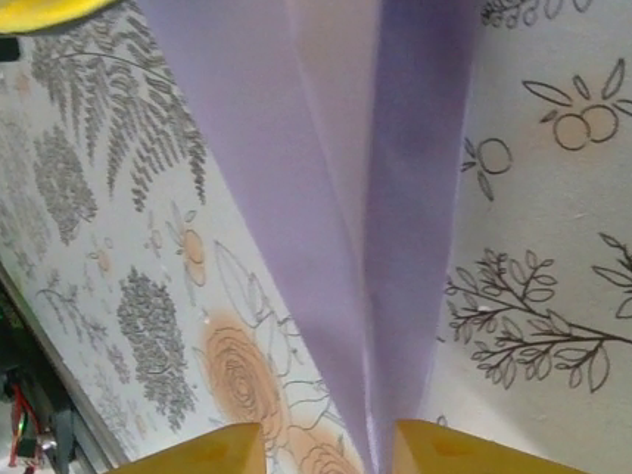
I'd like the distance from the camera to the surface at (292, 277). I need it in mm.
About 134 mm
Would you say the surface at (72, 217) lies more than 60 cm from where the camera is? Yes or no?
No
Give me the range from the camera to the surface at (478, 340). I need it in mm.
About 100 mm
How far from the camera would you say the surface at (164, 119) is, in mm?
About 168 mm
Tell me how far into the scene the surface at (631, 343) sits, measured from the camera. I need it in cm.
About 7.9 cm
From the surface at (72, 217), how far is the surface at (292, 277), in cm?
About 15.6 cm
